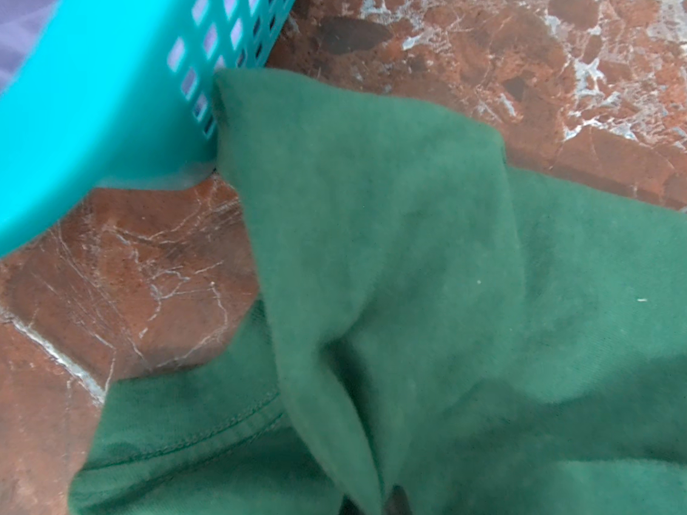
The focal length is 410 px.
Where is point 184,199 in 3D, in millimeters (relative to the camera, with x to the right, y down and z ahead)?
(-59, -20, 160)

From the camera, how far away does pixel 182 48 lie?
88 mm

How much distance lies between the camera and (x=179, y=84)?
9.5cm

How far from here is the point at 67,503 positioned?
0.488ft

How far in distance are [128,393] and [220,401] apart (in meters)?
0.035

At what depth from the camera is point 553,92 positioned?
0.159 meters

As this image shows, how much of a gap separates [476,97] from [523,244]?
0.059 metres

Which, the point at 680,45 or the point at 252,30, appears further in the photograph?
the point at 680,45

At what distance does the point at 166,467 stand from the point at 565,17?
0.215 m

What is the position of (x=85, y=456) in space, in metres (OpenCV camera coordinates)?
(-0.091, 0.067, 0.150)

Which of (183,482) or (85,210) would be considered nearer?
(183,482)

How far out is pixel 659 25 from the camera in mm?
160

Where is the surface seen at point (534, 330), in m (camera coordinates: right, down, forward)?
(0.066, 0.024, 0.135)

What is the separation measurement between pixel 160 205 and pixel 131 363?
0.182 ft

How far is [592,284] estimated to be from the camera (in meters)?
0.140

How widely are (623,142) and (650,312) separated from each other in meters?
0.063

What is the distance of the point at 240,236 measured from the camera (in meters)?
0.157

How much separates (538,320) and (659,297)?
0.048 metres

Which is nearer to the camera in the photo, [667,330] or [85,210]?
[667,330]

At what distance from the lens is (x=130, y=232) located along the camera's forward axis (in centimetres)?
16.0

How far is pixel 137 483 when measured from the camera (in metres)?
0.133
